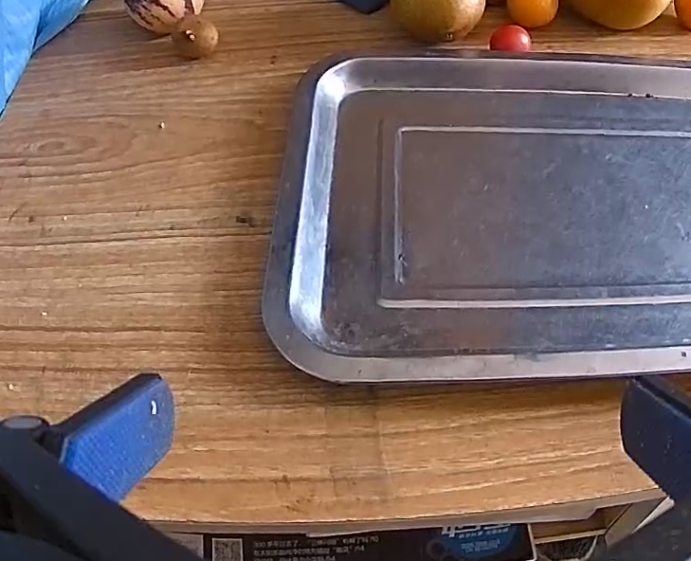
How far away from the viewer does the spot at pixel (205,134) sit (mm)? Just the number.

362

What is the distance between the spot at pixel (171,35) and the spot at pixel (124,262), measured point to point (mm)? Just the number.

183

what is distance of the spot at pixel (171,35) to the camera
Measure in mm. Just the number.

421

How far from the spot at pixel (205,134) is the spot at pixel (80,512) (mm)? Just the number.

306

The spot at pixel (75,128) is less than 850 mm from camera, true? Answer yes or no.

yes

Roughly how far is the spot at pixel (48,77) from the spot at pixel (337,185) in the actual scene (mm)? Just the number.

212

